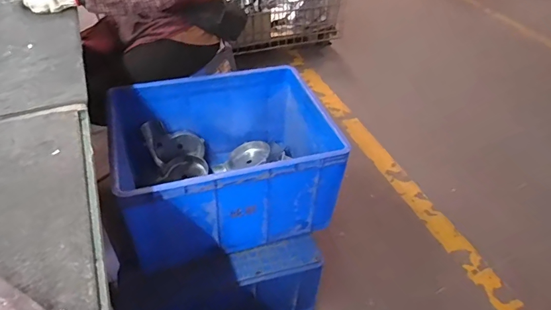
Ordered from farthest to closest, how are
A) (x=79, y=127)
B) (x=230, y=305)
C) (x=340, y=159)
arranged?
1. (x=230, y=305)
2. (x=340, y=159)
3. (x=79, y=127)

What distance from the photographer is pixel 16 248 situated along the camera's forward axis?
505 mm

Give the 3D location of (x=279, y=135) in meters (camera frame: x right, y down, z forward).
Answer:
(0.015, -0.067, 1.371)

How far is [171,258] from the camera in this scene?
0.971m

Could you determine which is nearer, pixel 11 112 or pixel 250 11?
pixel 11 112

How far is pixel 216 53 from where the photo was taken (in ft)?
4.617

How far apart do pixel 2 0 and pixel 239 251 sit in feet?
2.941

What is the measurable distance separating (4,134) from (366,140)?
1498 millimetres

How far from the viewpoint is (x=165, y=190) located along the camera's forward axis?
82.0cm

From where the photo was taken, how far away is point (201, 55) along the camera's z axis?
1376mm

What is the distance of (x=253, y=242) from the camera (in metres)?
1.052

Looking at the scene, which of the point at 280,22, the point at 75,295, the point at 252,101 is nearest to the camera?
the point at 75,295

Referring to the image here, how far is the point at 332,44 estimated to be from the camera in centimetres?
250.2

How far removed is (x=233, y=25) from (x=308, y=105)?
0.373 m

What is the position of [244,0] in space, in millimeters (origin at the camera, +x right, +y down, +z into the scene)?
(-184, -905, 2327)

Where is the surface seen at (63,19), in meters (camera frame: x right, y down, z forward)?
(-0.509, -0.325, 0.953)

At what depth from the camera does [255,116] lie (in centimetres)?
131.5

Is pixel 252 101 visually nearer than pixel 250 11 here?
Yes

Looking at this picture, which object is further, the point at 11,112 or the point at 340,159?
the point at 340,159

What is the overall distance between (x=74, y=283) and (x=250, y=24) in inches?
75.36

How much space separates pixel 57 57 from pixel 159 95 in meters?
0.296

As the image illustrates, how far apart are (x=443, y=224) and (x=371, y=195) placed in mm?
307

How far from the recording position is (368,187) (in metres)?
1.700
